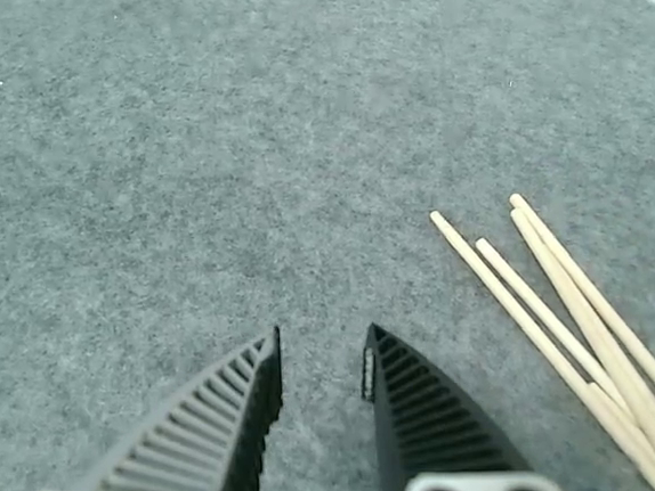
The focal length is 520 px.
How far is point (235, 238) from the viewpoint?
0.202 meters

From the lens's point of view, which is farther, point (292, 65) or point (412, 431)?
point (292, 65)

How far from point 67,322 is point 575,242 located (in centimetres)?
19.5

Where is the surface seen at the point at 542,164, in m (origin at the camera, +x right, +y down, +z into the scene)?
(0.094, -0.035, 0.229)

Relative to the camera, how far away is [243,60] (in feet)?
0.816

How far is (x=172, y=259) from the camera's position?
19.6 cm

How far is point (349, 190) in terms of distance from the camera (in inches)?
8.49

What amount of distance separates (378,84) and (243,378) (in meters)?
0.180

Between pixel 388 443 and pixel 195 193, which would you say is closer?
pixel 388 443

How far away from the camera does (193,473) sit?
0.079m

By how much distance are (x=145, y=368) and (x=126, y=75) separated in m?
0.140

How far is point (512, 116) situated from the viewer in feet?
0.792

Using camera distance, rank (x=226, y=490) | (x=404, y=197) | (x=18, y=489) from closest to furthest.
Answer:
(x=226, y=490)
(x=18, y=489)
(x=404, y=197)

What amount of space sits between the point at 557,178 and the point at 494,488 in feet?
0.590

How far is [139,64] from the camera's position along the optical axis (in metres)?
0.245

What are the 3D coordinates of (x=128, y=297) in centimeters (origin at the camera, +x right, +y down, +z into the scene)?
(-7.2, 1.9, 18.7)

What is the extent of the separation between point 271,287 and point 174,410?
101mm

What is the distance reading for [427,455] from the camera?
0.291 ft

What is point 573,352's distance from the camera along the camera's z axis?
18.3 cm

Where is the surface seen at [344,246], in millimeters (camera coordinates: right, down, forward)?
(7, 0, 204)

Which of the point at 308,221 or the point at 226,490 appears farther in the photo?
the point at 308,221

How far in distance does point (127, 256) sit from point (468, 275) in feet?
0.427

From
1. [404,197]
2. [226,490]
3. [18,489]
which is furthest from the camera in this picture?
[404,197]
